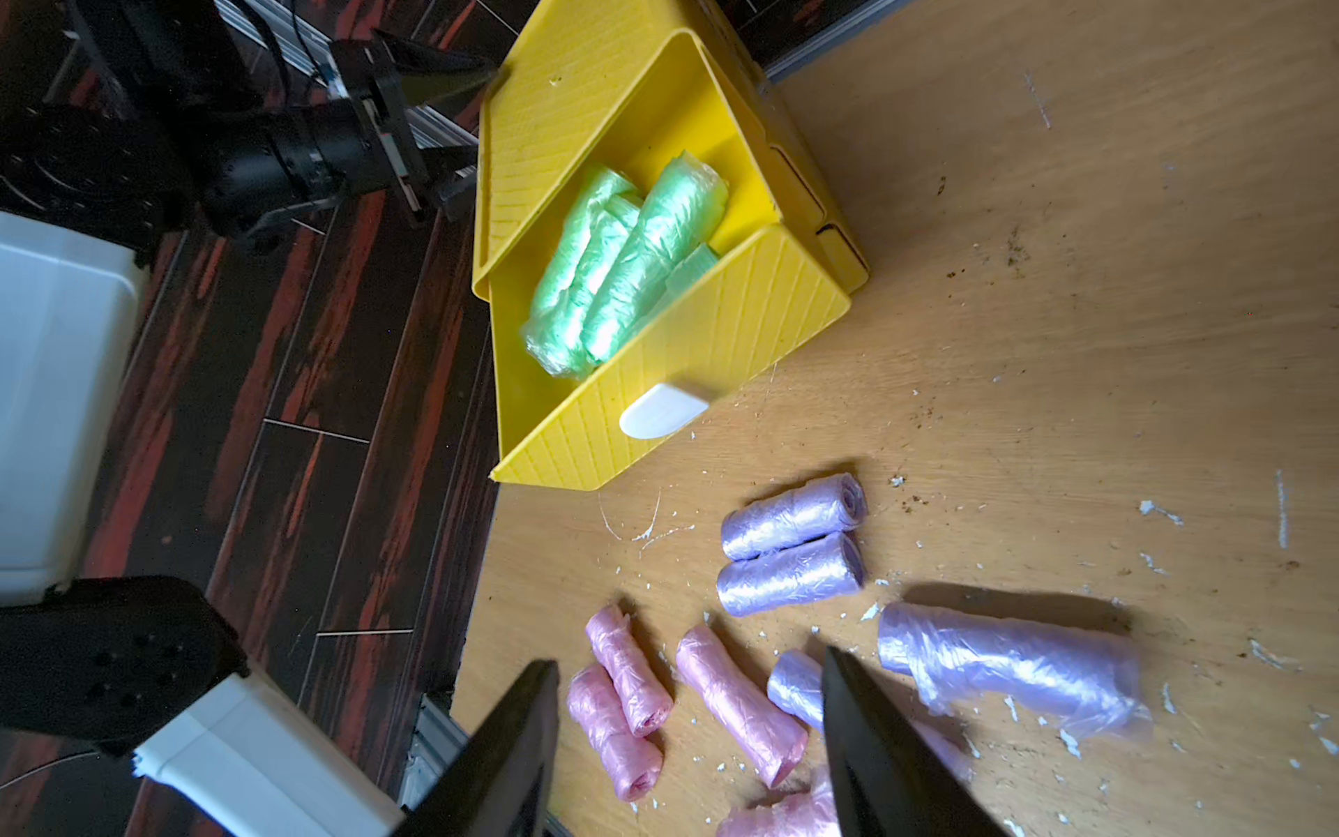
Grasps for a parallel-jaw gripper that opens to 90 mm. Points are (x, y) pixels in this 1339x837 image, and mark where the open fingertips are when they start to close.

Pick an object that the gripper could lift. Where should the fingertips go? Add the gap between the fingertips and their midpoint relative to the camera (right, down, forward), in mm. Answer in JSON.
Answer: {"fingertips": [[727, 746], [776, 654]], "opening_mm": 73, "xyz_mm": [52, 189, 332]}

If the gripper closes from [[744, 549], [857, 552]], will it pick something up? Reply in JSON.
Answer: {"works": false, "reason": "too_narrow"}

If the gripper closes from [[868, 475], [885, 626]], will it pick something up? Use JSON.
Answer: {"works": false, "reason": "slips"}

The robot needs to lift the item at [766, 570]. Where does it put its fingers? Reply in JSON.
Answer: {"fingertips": [[794, 485], [802, 620]]}

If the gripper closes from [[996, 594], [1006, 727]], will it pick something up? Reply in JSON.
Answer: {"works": true}

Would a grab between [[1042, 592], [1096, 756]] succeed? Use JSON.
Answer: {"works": true}

